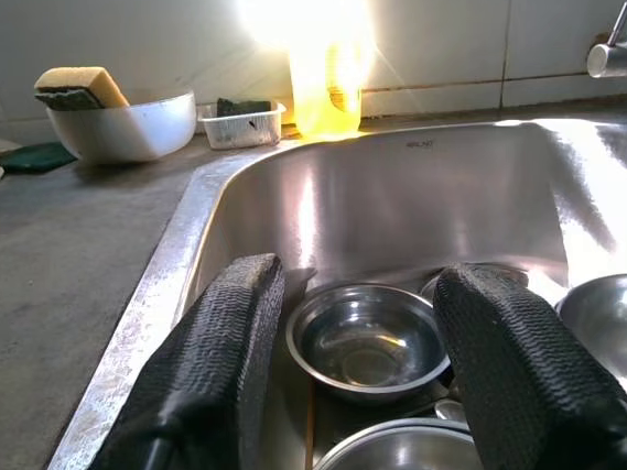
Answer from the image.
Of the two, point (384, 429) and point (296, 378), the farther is point (296, 378).
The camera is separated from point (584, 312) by 40.7 cm.
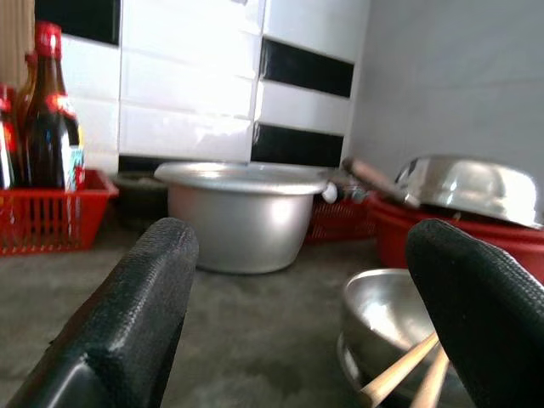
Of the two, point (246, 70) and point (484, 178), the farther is point (246, 70).
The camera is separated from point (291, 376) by 26.3 cm.
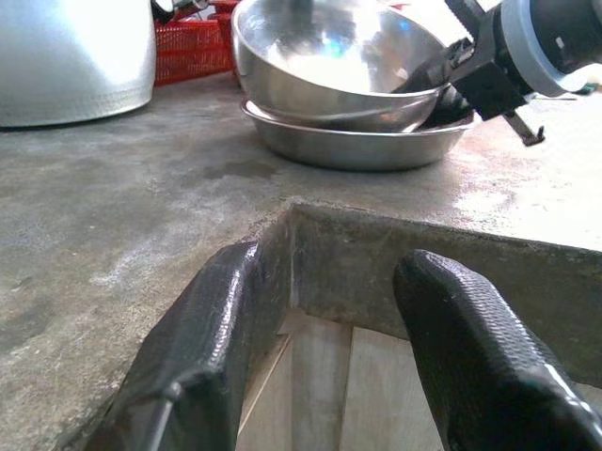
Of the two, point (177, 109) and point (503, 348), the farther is point (177, 109).
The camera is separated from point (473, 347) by 6.1 cm.
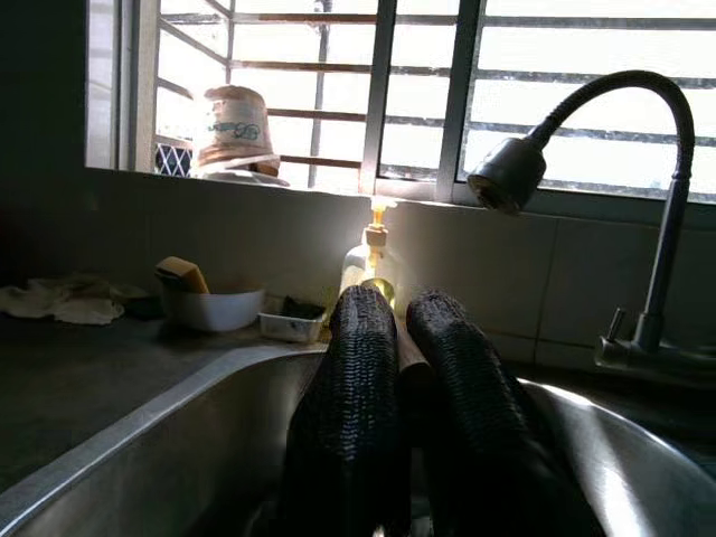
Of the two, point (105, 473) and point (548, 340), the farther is point (548, 340).
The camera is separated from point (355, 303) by 8.9 cm.
